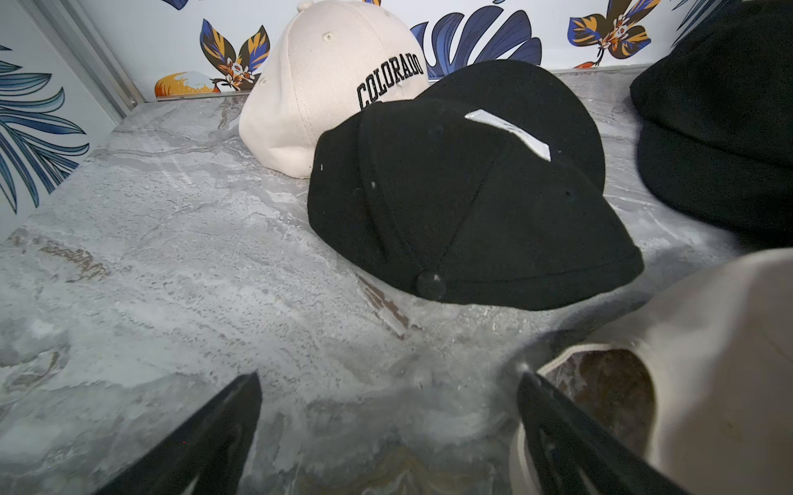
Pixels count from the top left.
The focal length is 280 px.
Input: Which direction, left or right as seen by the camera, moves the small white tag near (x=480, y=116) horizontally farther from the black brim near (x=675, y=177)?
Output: Left.
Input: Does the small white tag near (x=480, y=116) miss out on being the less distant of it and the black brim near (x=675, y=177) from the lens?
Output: No.
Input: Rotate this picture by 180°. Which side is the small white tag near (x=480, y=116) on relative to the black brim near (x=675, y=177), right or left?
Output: Right.
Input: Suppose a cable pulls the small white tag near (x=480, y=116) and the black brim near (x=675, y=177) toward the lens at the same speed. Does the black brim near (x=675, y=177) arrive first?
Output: No.
